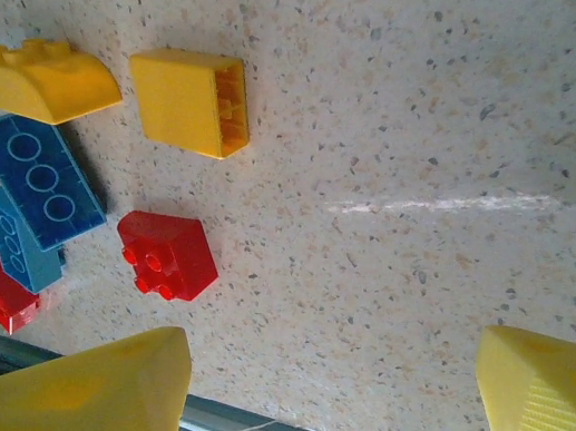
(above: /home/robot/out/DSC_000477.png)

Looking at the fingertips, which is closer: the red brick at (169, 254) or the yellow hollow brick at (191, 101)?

the yellow hollow brick

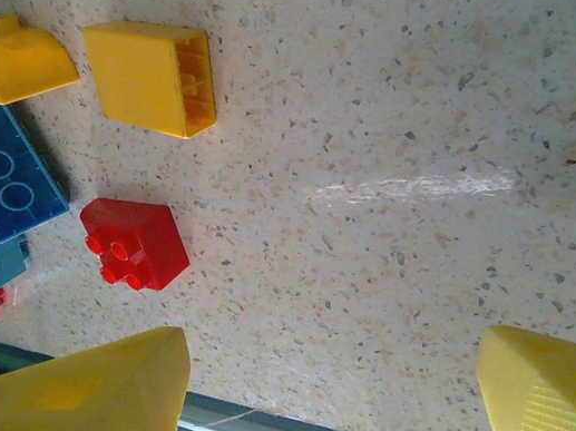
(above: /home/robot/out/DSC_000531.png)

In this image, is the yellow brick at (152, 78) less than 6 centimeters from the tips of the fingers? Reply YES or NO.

NO

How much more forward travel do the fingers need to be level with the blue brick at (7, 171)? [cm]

10.7 centimeters

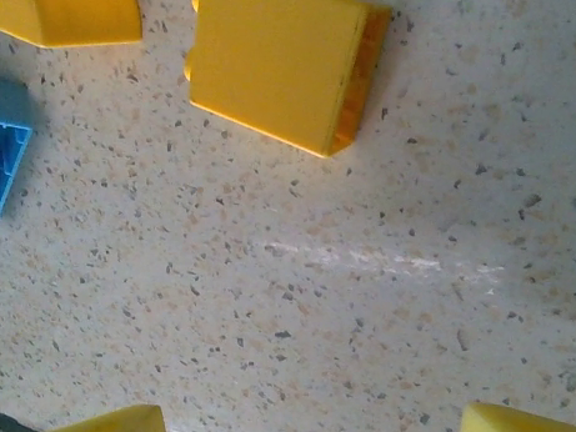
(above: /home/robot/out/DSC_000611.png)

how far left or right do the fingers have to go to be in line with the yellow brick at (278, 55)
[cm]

0.7 centimeters to the left

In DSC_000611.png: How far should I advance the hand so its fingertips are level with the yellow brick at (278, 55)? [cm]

4.1 centimeters

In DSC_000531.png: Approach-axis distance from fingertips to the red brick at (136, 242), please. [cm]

7.8 centimeters

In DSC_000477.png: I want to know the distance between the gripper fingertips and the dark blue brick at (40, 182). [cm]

18.1 centimeters

